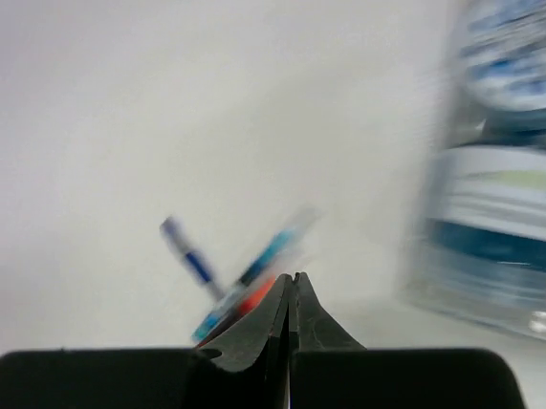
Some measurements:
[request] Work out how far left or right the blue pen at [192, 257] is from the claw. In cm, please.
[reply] left by 8.9 centimetres
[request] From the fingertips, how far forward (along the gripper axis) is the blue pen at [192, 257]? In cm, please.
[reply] about 10.3 centimetres
